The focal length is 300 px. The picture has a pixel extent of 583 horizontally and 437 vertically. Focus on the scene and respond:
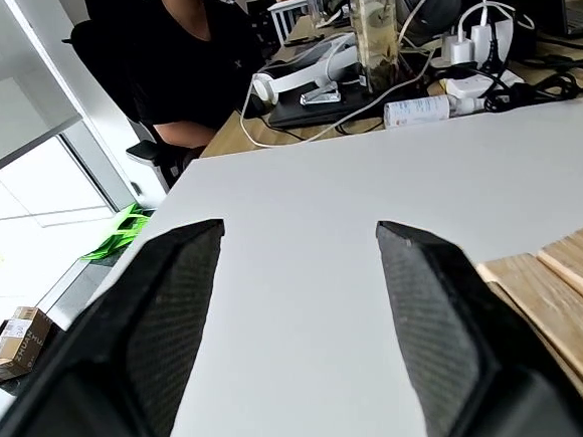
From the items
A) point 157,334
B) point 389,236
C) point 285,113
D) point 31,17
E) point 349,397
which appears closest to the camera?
point 157,334

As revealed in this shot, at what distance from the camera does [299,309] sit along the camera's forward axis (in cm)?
25.3

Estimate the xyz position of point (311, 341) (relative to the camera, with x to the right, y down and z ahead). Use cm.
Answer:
(1.5, 9.3, 22.9)

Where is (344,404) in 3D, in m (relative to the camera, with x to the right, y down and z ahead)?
(0.033, 0.117, 0.190)

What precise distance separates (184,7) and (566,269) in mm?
1084

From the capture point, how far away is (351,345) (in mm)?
217

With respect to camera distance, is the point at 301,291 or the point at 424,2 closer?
the point at 301,291

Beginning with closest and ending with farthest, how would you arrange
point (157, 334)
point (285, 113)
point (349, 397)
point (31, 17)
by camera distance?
1. point (157, 334)
2. point (349, 397)
3. point (285, 113)
4. point (31, 17)

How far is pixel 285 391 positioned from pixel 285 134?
0.453m

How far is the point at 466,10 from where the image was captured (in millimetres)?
482

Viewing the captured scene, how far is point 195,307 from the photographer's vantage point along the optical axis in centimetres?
8.0

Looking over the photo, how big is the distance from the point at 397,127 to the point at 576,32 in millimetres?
516

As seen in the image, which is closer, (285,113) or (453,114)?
(453,114)

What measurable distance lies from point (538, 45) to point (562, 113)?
34.6 centimetres

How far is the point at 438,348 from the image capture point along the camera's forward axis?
0.061 m

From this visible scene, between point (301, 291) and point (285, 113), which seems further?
point (285, 113)

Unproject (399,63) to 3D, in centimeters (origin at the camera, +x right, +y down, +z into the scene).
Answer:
(20.5, -29.2, 57.2)

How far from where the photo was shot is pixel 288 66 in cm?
66.3

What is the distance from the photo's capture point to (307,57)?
650 mm

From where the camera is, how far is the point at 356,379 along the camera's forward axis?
0.199 metres

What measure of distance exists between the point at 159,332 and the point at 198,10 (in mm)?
1113

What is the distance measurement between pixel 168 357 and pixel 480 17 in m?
0.651

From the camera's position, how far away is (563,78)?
16.68 inches
